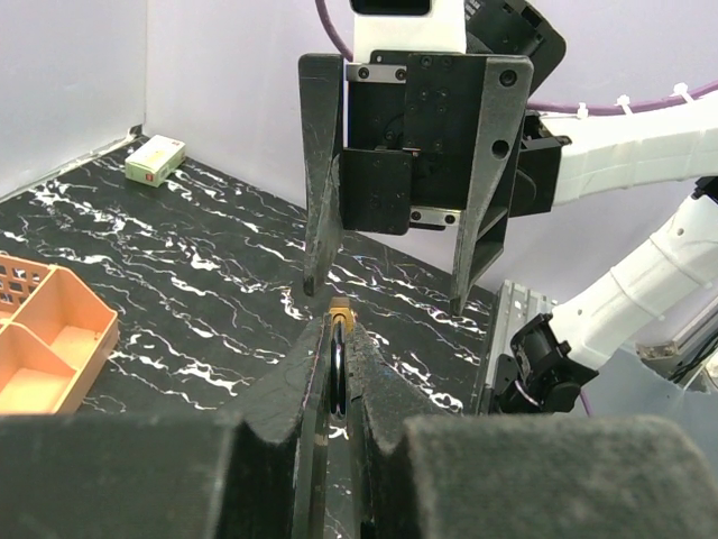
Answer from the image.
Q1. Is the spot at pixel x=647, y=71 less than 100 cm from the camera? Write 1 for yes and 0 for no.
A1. 1

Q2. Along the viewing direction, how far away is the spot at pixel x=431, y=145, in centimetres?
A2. 26.3

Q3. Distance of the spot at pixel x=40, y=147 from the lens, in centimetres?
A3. 72.8

